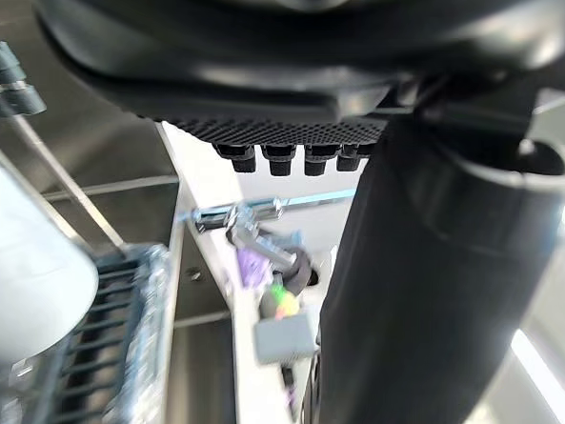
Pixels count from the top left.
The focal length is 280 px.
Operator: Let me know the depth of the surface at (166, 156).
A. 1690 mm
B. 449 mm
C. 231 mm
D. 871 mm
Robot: B
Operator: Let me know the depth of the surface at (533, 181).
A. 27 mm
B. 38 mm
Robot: B
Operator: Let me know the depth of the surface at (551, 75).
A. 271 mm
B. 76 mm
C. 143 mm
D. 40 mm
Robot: D
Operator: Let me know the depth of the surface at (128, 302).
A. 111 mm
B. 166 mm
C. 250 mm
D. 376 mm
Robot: C
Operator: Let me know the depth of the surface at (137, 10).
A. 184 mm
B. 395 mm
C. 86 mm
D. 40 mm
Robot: D
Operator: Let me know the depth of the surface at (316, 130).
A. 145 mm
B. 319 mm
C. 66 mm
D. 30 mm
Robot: C
